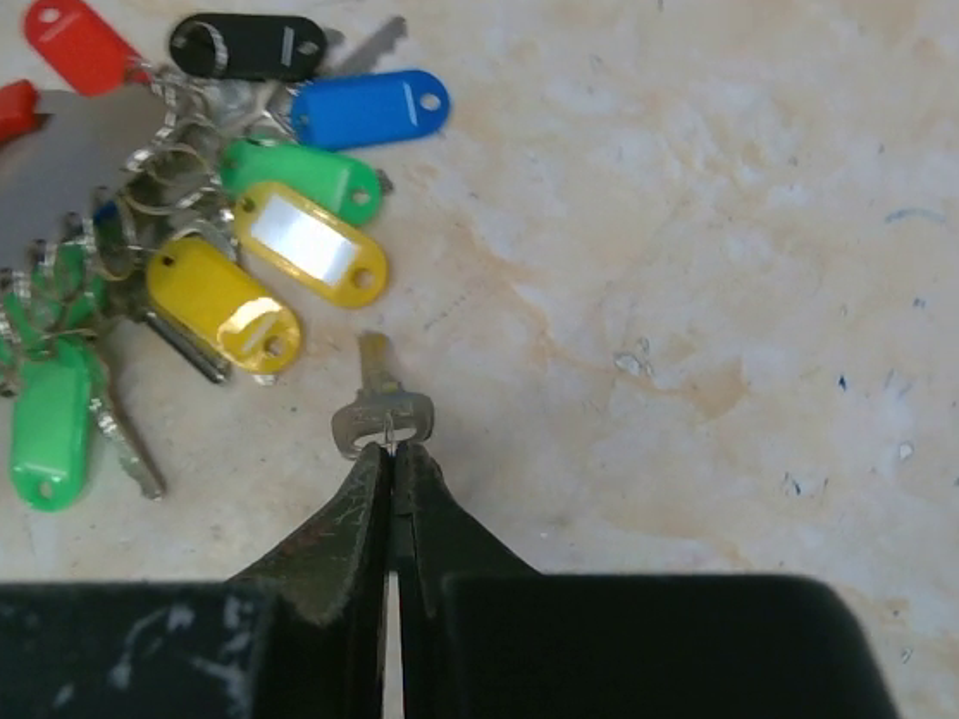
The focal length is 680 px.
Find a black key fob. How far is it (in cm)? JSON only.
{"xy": [216, 47], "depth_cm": 20.2}
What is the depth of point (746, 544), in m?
0.190
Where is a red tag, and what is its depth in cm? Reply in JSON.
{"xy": [66, 33], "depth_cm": 20.7}
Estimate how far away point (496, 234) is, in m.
0.202
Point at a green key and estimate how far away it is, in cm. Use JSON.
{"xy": [338, 181], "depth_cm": 20.0}
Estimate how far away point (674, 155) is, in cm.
20.7
